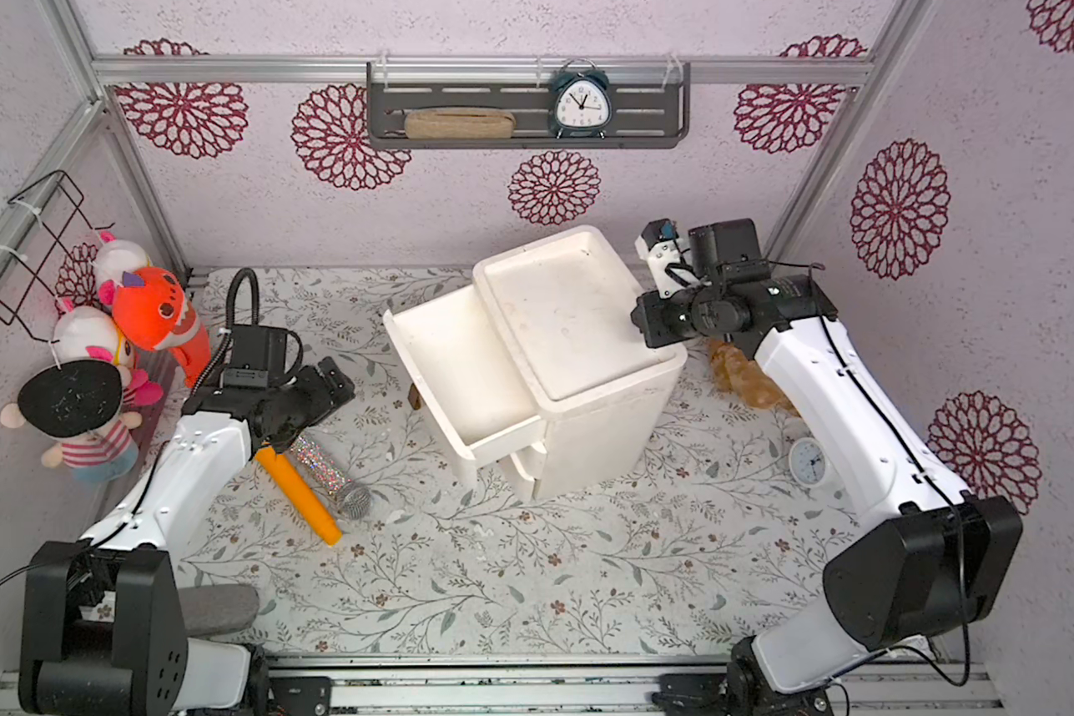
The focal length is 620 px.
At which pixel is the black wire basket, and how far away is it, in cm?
(23, 279), 77.4 cm
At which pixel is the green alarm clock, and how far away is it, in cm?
(582, 102), 91.5 cm
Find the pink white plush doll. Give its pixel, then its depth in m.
(92, 334), 0.874 m
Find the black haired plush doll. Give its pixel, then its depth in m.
(78, 402), 0.778 m
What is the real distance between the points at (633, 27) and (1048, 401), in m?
0.699
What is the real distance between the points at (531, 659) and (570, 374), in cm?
37.8
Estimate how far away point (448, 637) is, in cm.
81.5
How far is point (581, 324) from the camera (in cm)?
83.5
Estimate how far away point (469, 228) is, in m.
1.213
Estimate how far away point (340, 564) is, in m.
0.871
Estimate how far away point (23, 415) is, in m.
0.784
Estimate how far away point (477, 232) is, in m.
1.223
